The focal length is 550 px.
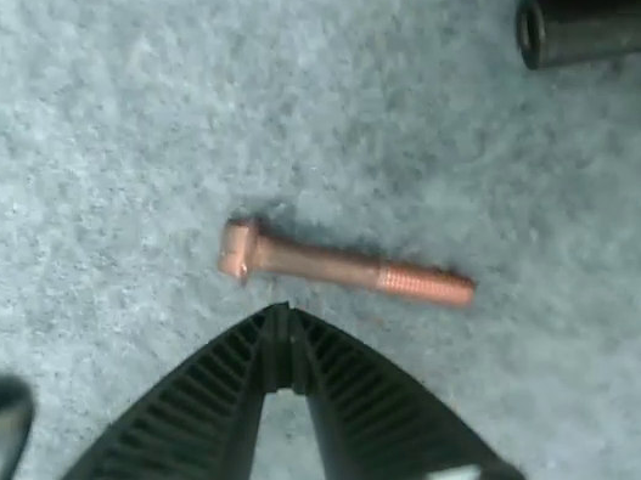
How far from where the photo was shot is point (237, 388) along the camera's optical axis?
0.10m

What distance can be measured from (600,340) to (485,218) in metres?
0.06

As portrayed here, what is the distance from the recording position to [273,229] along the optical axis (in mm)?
161

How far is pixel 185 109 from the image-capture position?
14.3 cm

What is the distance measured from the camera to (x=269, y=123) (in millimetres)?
144

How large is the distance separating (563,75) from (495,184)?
32mm

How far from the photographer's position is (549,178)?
0.15 metres

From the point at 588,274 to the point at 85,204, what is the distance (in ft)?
0.49

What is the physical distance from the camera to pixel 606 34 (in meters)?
0.12

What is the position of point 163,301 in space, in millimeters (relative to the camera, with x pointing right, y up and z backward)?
(-50, -20, -177)

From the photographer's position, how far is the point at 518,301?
17.0 centimetres

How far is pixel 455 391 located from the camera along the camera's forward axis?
0.628 feet

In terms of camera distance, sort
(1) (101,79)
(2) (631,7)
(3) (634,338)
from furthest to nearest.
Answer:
(3) (634,338) → (1) (101,79) → (2) (631,7)

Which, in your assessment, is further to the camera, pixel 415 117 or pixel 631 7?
pixel 415 117

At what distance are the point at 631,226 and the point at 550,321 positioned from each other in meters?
0.04

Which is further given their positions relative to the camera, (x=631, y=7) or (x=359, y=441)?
(x=631, y=7)

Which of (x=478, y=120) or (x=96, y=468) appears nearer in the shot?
(x=96, y=468)

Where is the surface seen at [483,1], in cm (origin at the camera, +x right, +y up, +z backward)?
(3.8, 5.6, -12.7)

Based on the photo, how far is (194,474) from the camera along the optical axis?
0.08 m

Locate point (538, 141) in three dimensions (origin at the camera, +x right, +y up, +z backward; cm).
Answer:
(5.7, 2.6, -14.4)

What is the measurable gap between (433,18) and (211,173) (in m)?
0.07

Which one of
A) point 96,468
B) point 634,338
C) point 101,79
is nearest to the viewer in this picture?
point 96,468

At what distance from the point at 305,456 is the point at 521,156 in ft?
0.45
